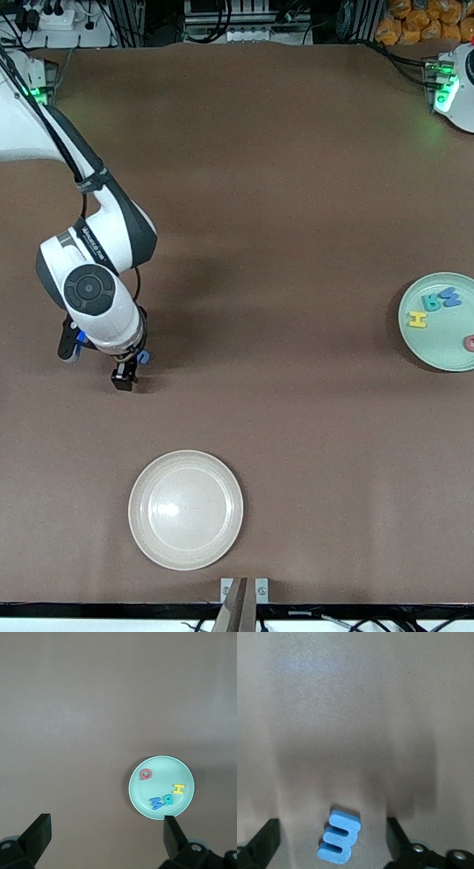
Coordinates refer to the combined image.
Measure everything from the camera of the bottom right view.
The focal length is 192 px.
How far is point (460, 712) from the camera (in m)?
0.135
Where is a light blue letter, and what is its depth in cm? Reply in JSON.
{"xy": [338, 838], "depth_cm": 13.8}
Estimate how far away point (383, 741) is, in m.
0.138
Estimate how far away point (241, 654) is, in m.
0.133
